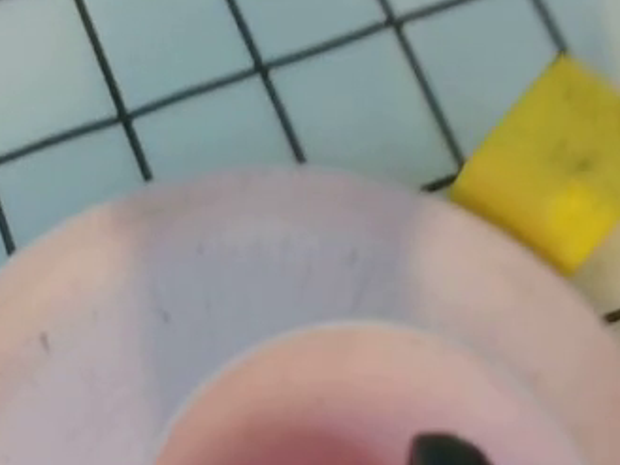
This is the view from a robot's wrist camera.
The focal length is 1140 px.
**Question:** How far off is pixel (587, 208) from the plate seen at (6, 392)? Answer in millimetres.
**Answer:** approximately 144 millimetres

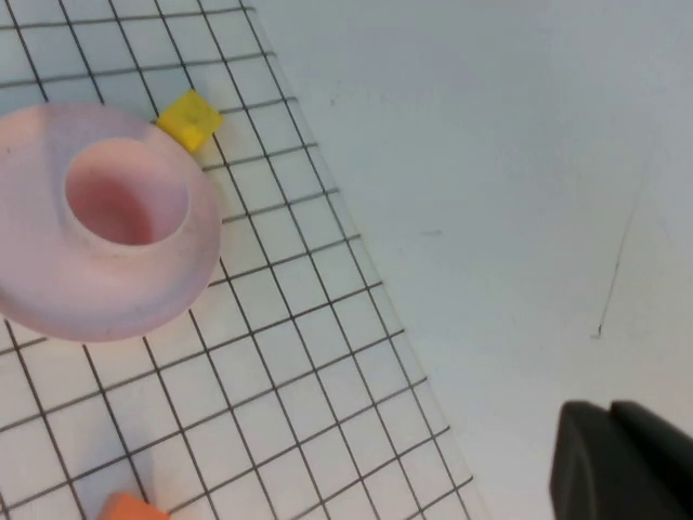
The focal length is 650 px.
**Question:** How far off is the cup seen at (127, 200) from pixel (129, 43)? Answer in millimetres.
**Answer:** approximately 140 millimetres

